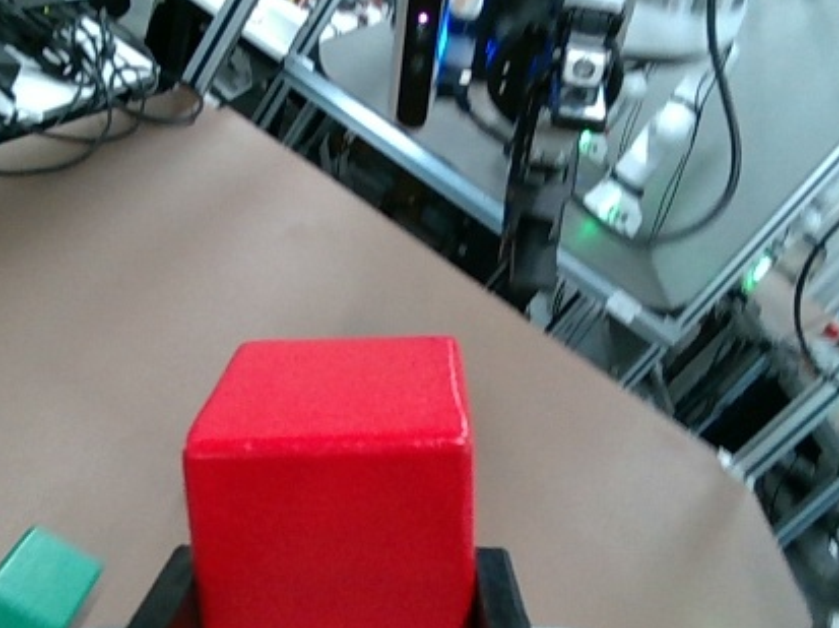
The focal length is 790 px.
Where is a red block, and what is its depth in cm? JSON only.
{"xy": [330, 446], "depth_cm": 13.0}
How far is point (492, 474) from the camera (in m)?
0.94
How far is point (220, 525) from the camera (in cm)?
13.4
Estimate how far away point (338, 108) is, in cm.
191.4
